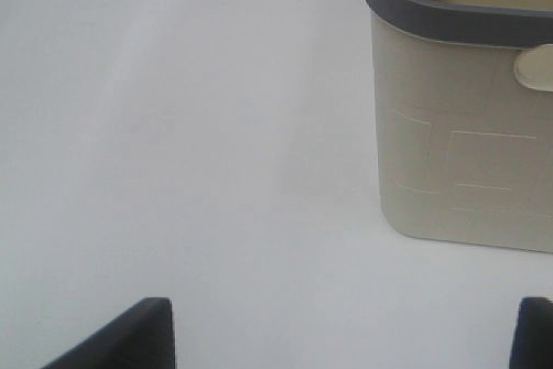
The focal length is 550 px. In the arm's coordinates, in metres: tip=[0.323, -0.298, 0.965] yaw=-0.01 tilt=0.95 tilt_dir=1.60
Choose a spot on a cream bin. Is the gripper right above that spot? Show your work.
Cream bin: pixel (519, 169)
Where the gripper would land: below the image
Offset right in the image: about 0.100 m
Offset up in the image: about 0.152 m
Image right, in the arm's axes = (cos(yaw), sin(yaw)) = (cos(-0.01), sin(-0.01)) = (1.000, -0.010)
Image up, in the arm's axes = (-sin(yaw), cos(yaw)) = (0.010, 1.000)
Move = offset right * image right + offset up * image up = 0.100 * (1.000, -0.010) + 0.152 * (0.010, 1.000) = (0.102, 0.151) m
New position = tip + move = (0.323, -0.298) + (0.102, 0.151) = (0.425, -0.147) m
Length of the move = sqrt(0.102^2 + 0.151^2) = 0.182 m
Lined up (within 0.02 m)? 0.182 >= 0.02, so no
